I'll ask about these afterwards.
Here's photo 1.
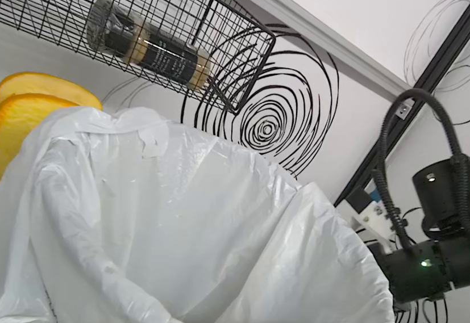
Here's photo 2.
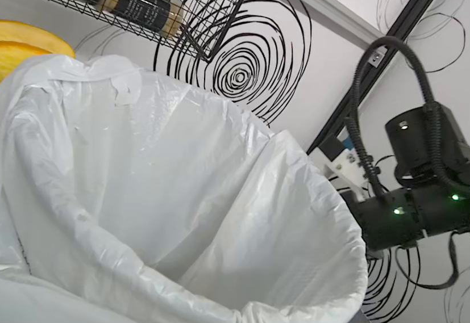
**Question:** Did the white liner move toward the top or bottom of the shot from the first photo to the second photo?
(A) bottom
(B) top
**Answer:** (B)

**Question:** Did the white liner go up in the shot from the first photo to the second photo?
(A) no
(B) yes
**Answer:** (B)

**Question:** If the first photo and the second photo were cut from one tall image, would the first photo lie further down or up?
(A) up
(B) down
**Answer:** (A)

